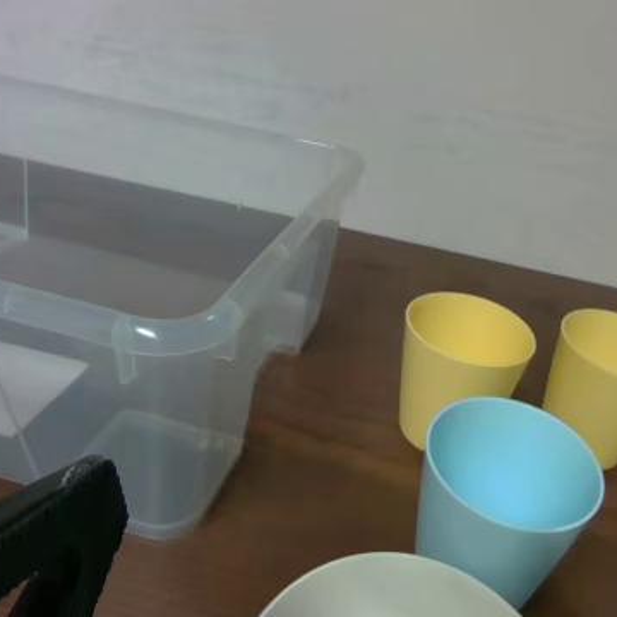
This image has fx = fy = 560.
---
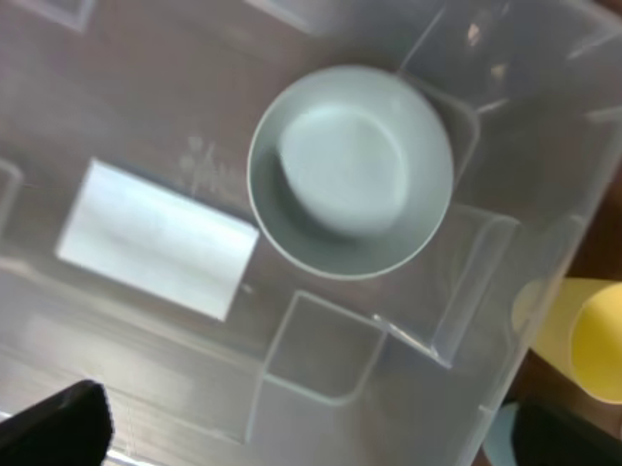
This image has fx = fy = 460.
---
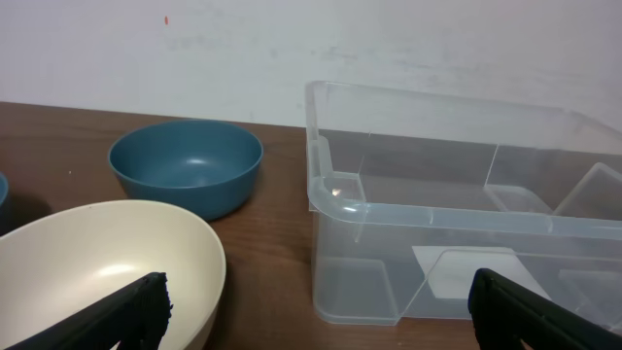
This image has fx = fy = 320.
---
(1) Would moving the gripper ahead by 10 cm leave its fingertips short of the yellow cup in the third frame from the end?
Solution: Yep.
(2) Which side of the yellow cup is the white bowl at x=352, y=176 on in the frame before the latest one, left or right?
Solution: left
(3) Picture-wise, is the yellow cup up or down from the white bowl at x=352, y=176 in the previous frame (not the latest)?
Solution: down
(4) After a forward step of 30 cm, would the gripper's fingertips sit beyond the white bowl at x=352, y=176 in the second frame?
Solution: Yep.
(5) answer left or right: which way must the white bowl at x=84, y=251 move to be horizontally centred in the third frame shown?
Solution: right
